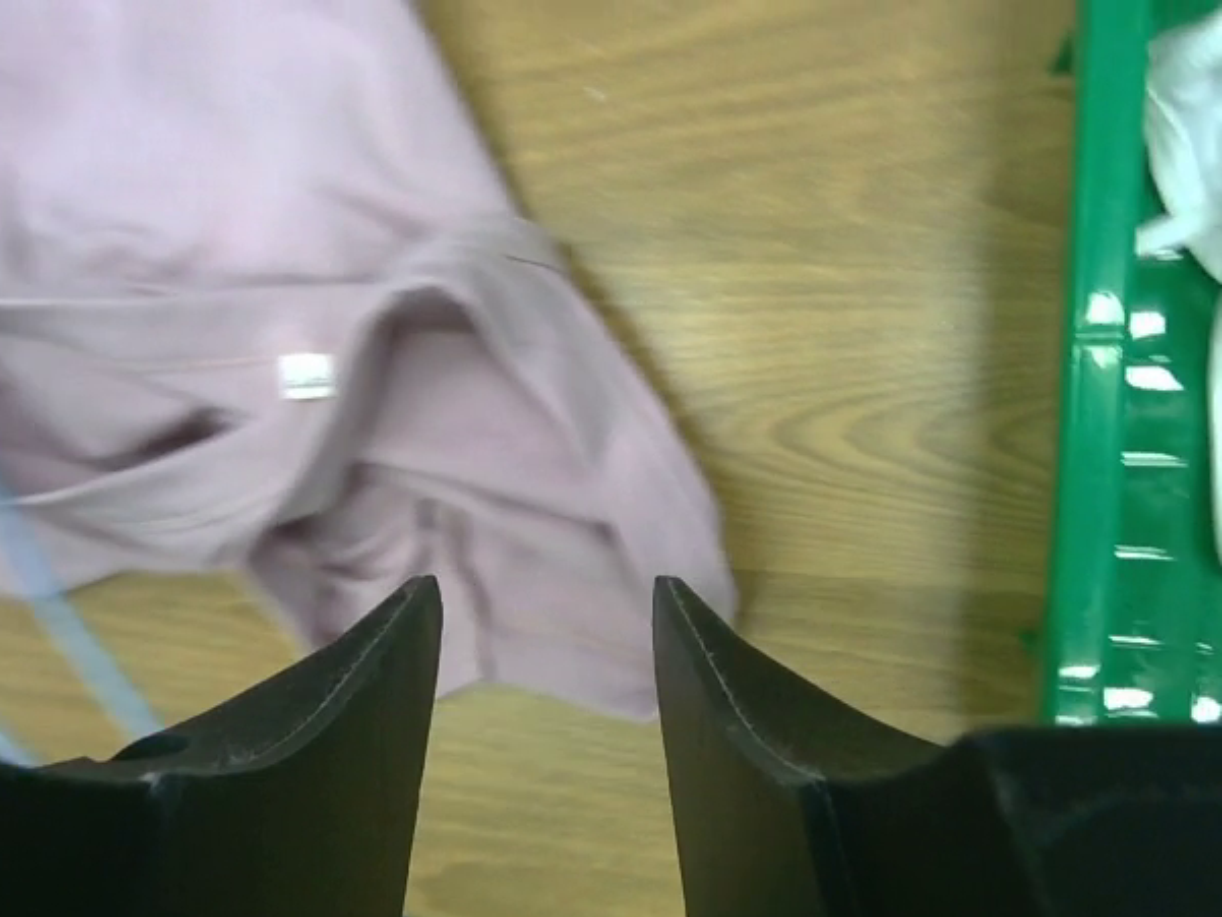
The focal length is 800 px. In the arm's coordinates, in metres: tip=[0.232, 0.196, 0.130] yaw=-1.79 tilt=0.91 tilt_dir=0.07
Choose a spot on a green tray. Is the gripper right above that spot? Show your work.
Green tray: at (1133, 600)
Going straight down, the gripper lands at: (666, 552)
Error right in the image: about 0.125 m
Error up in the image: about -0.012 m
Image right, in the arm's axes = (cos(yaw), sin(yaw)) = (cos(-1.79), sin(-1.79)) = (-0.217, -0.976)
Image up, in the arm's axes = (-sin(yaw), cos(yaw)) = (0.976, -0.217)
Move = error right * image right + error up * image up = 0.125 * (-0.217, -0.976) + (-0.012) * (0.976, -0.217) = (-0.039, -0.119) m
Target = tip + move = (0.232, 0.196) + (-0.039, -0.119) = (0.193, 0.077) m
Length of the move = sqrt((-0.039)^2 + (-0.119)^2) = 0.125 m
Lined up (within 0.02 m)? 0.125 >= 0.02, so no
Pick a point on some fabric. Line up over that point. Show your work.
Fabric: at (253, 324)
Going straight down, the gripper lands at: (666, 552)
Error right in the image: about -0.128 m
Error up in the image: about 0.075 m
Image right, in the arm's axes = (cos(yaw), sin(yaw)) = (cos(-1.79), sin(-1.79)) = (-0.217, -0.976)
Image up, in the arm's axes = (-sin(yaw), cos(yaw)) = (0.976, -0.217)
Move = error right * image right + error up * image up = -0.128 * (-0.217, -0.976) + 0.075 * (0.976, -0.217) = (0.101, 0.109) m
Target = tip + move = (0.232, 0.196) + (0.101, 0.109) = (0.333, 0.305) m
Length of the move = sqrt(0.101^2 + 0.109^2) = 0.149 m
Lined up before moving (within 0.02 m)? 0.149 >= 0.02, so no
